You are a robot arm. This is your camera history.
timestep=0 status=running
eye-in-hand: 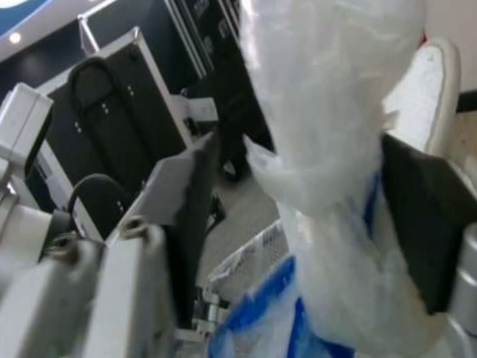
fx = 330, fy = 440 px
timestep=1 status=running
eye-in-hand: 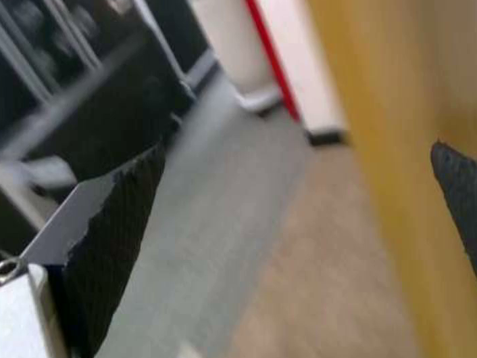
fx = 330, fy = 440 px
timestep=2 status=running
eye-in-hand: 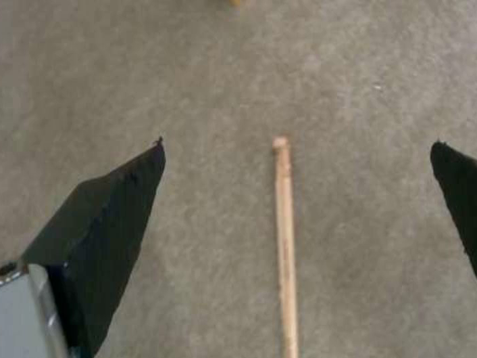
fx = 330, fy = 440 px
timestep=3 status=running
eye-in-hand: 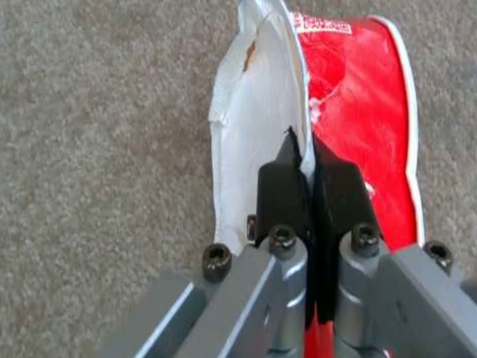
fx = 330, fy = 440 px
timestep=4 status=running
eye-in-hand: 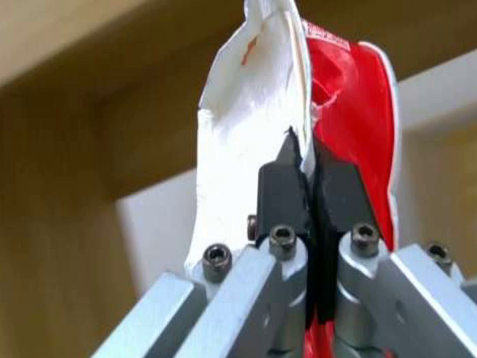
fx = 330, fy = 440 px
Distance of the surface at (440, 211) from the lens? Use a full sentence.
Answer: The surface at (440, 211) appears at a camera distance of 0.50 m.
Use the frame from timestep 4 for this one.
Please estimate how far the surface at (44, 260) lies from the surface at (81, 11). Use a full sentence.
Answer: The surface at (44, 260) and the surface at (81, 11) sit about 0.38 m from each other.
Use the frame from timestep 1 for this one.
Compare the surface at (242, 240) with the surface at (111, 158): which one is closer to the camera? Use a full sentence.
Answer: Checking the surface at (242, 240) against the surface at (111, 158), the one with less depth is the surface at (242, 240).
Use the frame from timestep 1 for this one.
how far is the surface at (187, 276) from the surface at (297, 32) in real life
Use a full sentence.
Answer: As the crow flies, the surface at (297, 32) to the surface at (187, 276) is 0.74 m.
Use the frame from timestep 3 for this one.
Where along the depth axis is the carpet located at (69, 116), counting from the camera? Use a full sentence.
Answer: The z-distance from the camera to the carpet located at (69, 116) is 0.22 m.
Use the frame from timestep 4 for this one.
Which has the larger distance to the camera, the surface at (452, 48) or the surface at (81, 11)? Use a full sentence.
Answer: Out of the surface at (452, 48) and the surface at (81, 11), the one further from the camera is the surface at (452, 48).
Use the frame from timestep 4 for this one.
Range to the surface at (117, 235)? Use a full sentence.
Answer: From where the picture was taken, the surface at (117, 235) is about 0.78 m away.
